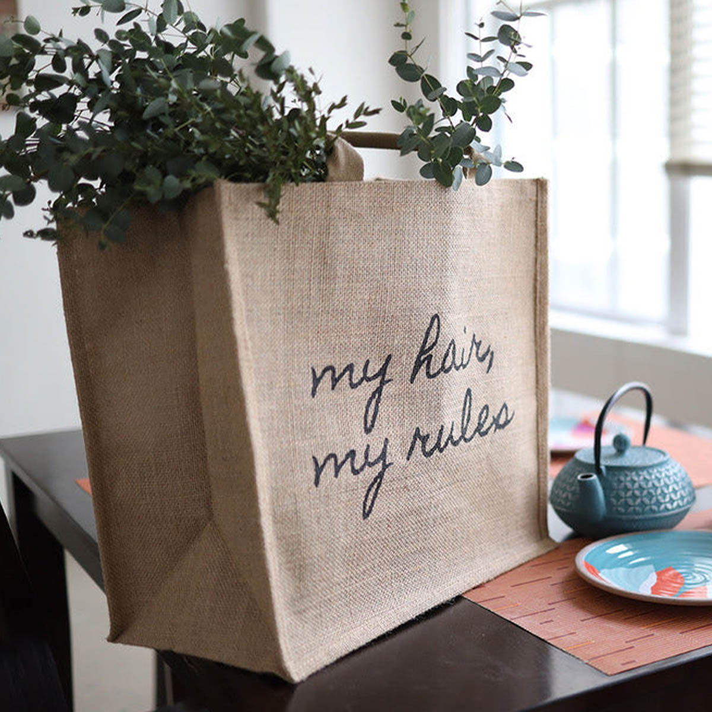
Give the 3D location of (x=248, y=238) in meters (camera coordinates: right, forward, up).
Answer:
(-0.08, 0.71, 0.08)

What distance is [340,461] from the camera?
778 mm

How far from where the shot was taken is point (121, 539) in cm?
81

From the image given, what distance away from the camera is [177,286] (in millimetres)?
760

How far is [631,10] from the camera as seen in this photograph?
9.54ft

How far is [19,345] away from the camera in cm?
315

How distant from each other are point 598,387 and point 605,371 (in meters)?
0.06

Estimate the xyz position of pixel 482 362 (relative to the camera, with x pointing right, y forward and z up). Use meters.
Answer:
(0.12, 0.91, -0.01)

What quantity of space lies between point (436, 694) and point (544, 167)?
2.91m

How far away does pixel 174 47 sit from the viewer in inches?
30.1

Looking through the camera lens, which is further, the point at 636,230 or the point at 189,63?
the point at 636,230

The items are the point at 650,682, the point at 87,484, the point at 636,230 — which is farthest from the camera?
the point at 636,230

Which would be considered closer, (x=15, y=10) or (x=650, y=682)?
(x=650, y=682)

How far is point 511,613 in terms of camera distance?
820 millimetres

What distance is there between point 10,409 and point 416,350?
8.57 feet

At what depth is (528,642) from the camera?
0.76 metres

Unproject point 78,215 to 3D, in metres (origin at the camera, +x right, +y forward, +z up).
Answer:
(-0.20, 0.73, 0.10)

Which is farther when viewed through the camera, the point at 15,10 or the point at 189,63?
the point at 15,10

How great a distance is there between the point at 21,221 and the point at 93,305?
8.30 ft

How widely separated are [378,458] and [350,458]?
0.03m

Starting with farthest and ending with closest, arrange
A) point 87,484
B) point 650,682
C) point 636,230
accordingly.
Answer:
point 636,230, point 87,484, point 650,682

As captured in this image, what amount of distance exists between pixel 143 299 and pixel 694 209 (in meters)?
2.35

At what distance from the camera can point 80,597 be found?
291 cm
